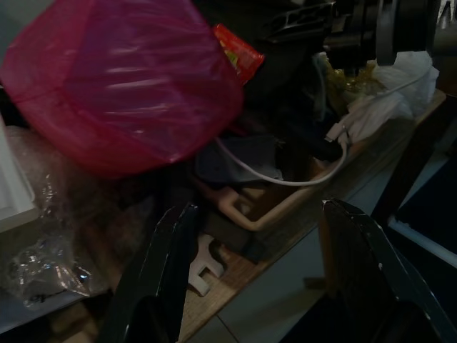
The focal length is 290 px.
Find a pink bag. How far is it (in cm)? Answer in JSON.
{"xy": [121, 78], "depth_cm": 17.9}
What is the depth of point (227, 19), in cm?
31.2
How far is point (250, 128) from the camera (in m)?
0.30
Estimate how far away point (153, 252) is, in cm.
7.5
